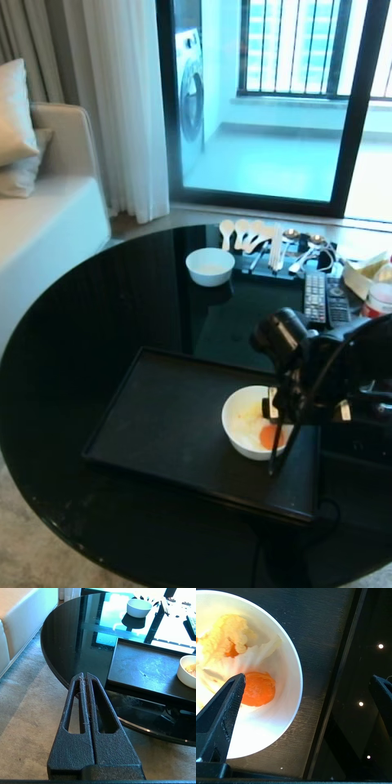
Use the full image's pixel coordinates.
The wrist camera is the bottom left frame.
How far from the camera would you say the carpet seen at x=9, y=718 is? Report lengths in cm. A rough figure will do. It's about 86 cm away.
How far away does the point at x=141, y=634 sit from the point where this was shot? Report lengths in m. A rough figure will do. Somewhere near 0.78 m.
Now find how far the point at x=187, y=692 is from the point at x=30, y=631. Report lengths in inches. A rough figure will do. About 38 in apart.
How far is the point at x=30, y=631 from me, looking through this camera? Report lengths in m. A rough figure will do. I'd estimate 1.12 m.
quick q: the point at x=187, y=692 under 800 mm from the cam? yes
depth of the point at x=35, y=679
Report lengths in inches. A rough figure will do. Estimated at 43 in.
